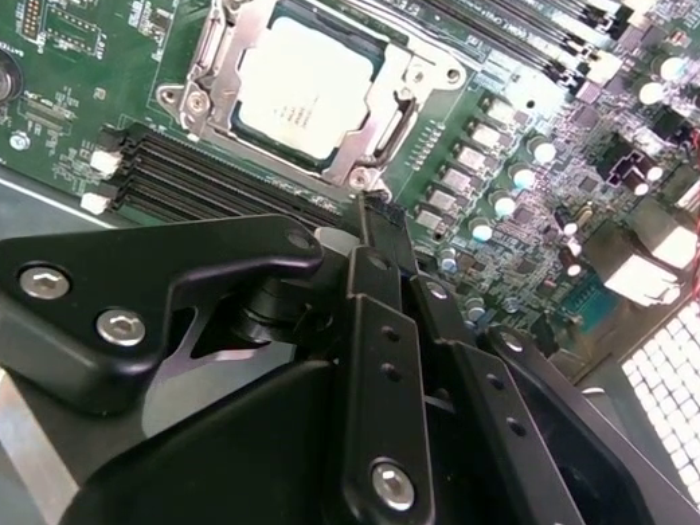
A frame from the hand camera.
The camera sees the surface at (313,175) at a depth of 22 cm.
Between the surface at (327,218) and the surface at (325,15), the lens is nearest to the surface at (325,15).
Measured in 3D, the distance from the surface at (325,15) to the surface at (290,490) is 16 cm.
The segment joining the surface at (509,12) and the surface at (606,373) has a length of 15 cm.
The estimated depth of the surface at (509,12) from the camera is 18 cm.
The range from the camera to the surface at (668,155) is 21 cm.
